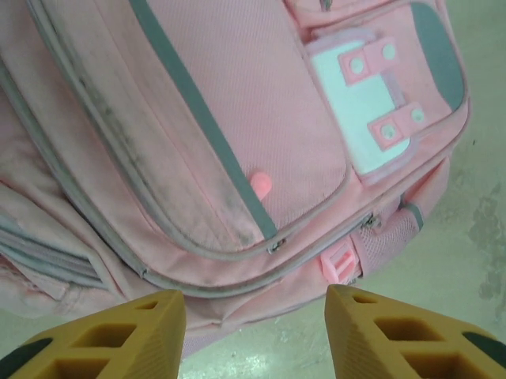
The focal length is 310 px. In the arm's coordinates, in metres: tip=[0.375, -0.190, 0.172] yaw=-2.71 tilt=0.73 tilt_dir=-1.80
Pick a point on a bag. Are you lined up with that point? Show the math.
Bag: pixel (241, 155)
Going straight down, the gripper lands at: (173, 261)
Gap right in the picture ≈ 0.036 m
Gap up in the picture ≈ 0.062 m
Picture right, in the arm's axes = (cos(yaw), sin(yaw)) = (cos(-2.71), sin(-2.71)) = (-0.908, -0.418)
Picture up, in the arm's axes = (-sin(yaw), cos(yaw)) = (0.418, -0.908)
Move = gap right × picture right + gap up × picture up = 0.036 × (-0.908, -0.418) + 0.062 × (0.418, -0.908) = (-0.007, -0.071) m
New position = tip + move = (0.375, -0.190) + (-0.007, -0.071) = (0.368, -0.261) m
Distance to move = √((-0.007)² + (-0.071)²) = 0.071 m
Lined up (within 0.02 m)? 0.071 ≥ 0.02, so no
